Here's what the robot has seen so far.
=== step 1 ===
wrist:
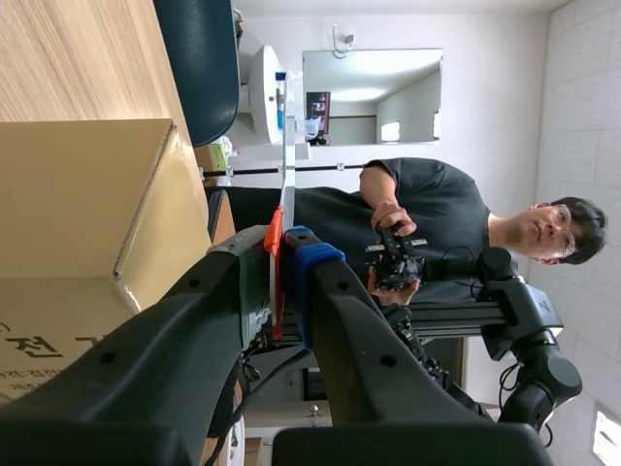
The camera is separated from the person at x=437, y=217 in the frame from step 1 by 1.05 m.
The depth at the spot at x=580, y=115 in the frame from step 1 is 2.08 m.
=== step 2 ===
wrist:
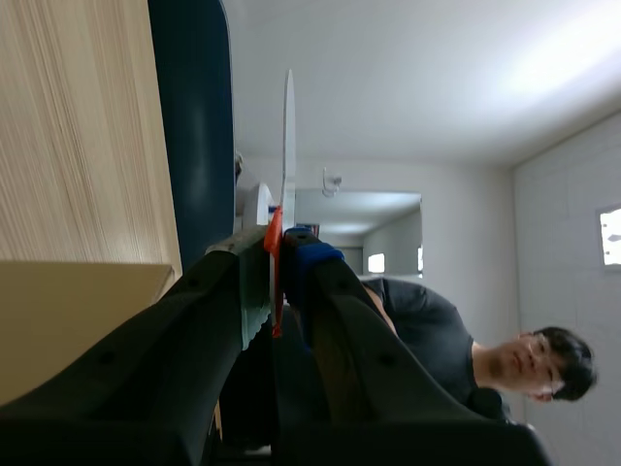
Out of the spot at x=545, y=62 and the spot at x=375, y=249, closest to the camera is the spot at x=545, y=62.
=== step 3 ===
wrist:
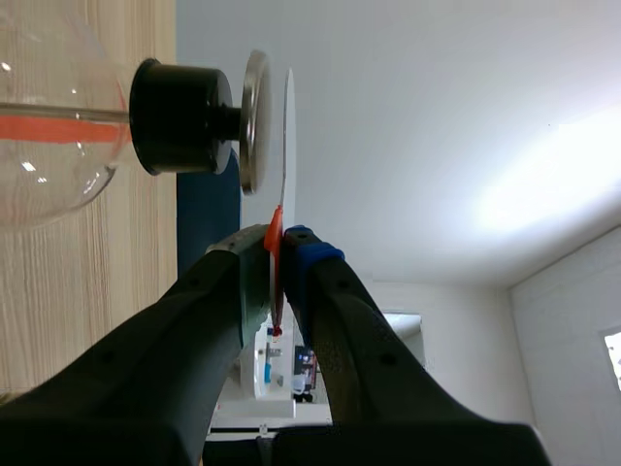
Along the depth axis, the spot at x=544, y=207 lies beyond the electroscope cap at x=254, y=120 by 1.60 m.
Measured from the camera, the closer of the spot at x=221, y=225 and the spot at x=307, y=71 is the spot at x=221, y=225.
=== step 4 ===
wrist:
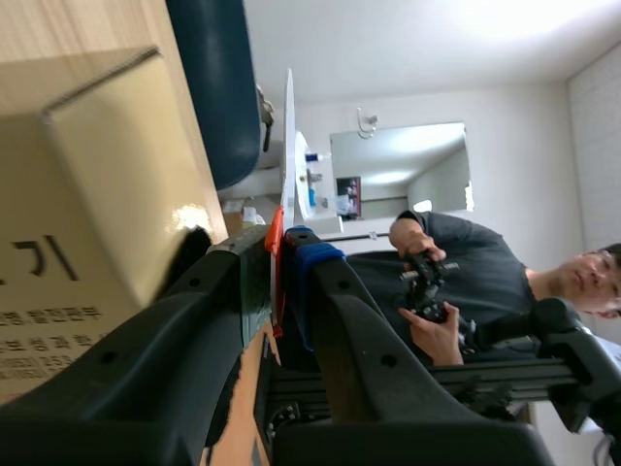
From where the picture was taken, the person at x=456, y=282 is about 1.02 m away.
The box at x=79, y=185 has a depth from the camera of 0.12 m.
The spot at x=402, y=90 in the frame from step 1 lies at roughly 2.65 m from the camera.
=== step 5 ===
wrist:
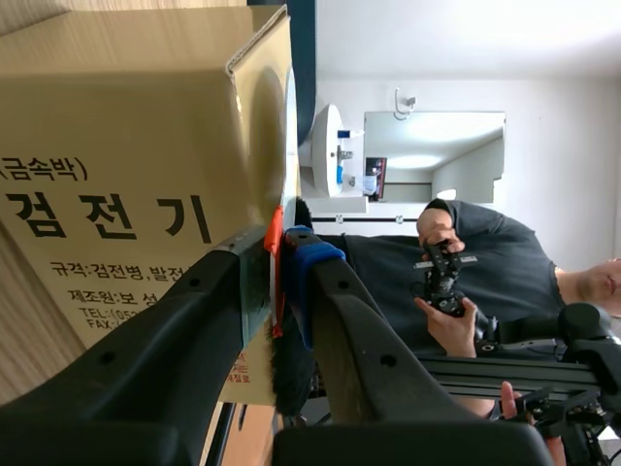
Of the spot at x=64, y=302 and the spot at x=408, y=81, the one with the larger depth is the spot at x=408, y=81.
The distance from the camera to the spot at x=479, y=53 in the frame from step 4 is 1.99 m.
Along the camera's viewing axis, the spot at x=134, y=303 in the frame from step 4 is 0.14 m out.
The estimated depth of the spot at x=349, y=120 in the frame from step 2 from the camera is 2.04 m.
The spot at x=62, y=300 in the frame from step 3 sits 0.26 m from the camera.
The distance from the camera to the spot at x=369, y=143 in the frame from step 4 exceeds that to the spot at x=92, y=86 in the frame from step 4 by 2.39 m.
